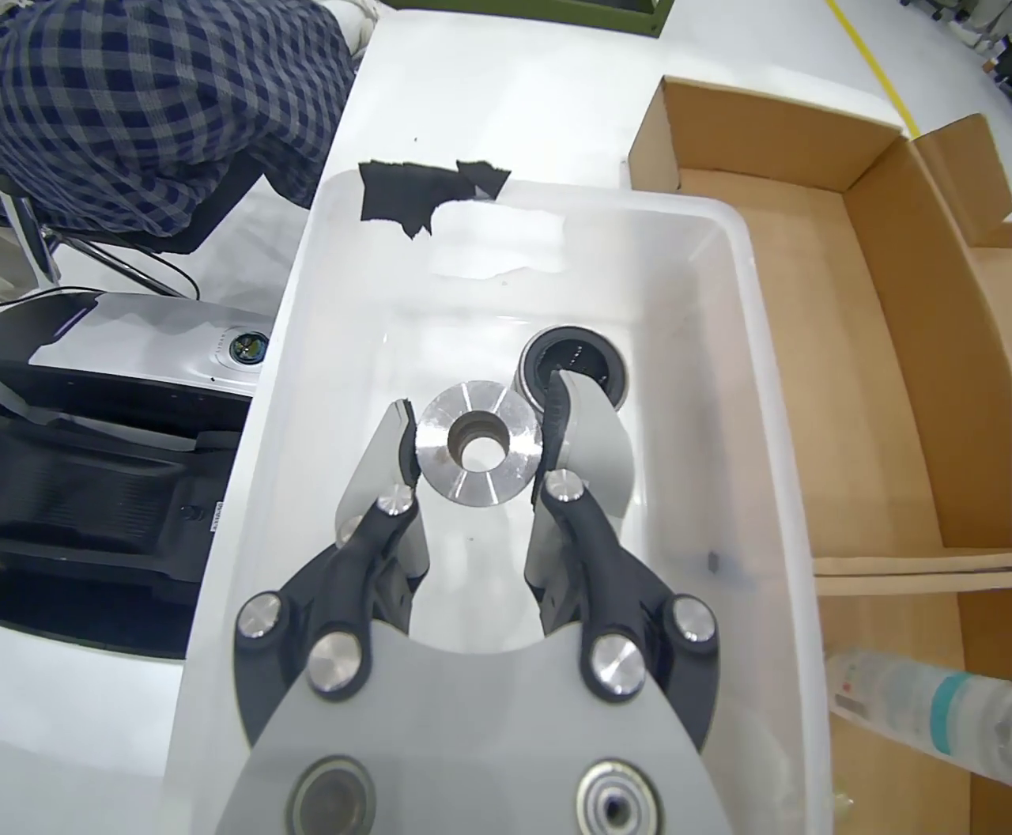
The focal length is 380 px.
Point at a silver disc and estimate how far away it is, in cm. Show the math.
Location: (506, 470)
Endpoints: (478, 380), (478, 507)
Size in pixels = 507 − 380 = 127 px
True size ≈ 3.8 cm
Distance from the camera = focal length × true size / size in pixels = 380 × 3.8 / 127 = 11.4 cm
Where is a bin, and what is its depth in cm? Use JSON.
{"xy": [742, 262], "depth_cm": 16.4}
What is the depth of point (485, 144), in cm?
31.0
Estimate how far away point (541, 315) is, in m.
0.26
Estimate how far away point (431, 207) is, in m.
0.18
